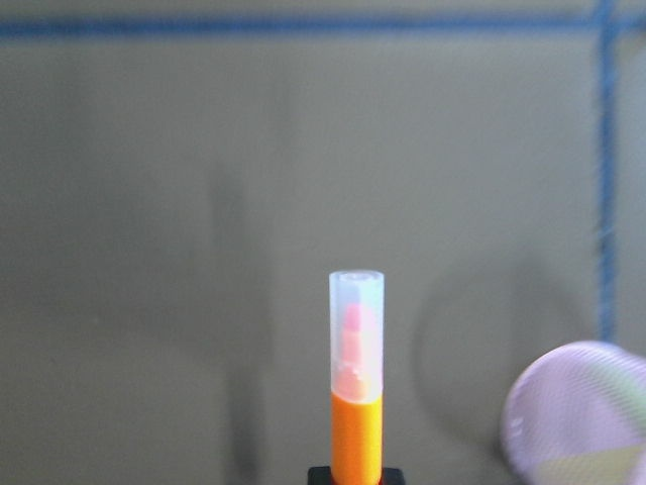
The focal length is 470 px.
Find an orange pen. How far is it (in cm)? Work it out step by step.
Position in the image: (355, 290)
Edges: (331, 377), (382, 377)
Span in pixels = 382 - 331 = 51 px
Real span: about 1.6 cm
Depth = focal length * real span / span in pixels = 470 * 1.6 / 51 = 14.7 cm
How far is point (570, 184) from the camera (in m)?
0.216
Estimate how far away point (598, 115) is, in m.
0.214
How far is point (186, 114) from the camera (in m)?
0.200
